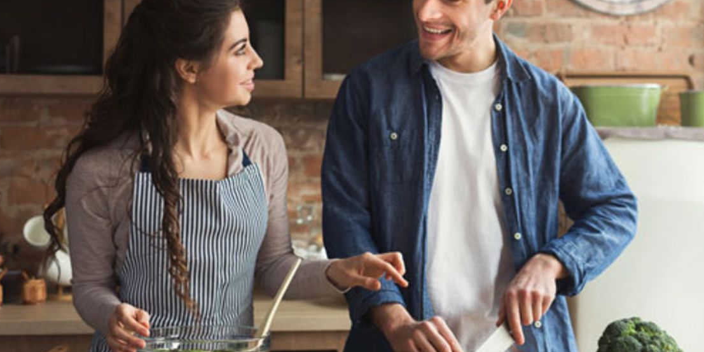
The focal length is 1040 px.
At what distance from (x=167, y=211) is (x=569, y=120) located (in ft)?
2.80

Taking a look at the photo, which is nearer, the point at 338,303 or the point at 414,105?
the point at 414,105

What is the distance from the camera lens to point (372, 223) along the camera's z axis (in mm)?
2171

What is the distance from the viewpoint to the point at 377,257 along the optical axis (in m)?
1.83

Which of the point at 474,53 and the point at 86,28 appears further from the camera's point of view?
the point at 86,28

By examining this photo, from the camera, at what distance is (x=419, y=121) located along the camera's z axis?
7.11 ft

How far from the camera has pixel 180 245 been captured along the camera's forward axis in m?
2.06

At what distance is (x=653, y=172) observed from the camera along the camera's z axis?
3.14m

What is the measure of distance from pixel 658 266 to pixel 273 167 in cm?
147

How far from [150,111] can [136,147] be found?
80 millimetres

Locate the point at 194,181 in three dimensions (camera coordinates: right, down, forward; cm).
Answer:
(-32, 1, 213)

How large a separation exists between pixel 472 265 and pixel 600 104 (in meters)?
1.35

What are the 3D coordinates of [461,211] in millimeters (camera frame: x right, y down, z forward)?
(227, 74, 2145)

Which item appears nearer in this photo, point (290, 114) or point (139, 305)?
point (139, 305)

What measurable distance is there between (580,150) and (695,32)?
1.99m

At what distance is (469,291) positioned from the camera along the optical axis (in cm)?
212

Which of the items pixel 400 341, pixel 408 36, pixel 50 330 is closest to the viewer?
pixel 400 341

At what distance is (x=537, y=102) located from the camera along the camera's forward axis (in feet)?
7.16

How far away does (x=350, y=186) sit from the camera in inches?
84.0

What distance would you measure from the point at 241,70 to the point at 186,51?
4.6 inches

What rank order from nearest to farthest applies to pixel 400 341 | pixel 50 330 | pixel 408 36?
pixel 400 341 → pixel 50 330 → pixel 408 36

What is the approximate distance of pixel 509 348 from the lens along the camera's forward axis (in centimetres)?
215

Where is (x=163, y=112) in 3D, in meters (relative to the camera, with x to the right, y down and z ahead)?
(-0.39, -0.13, 2.13)
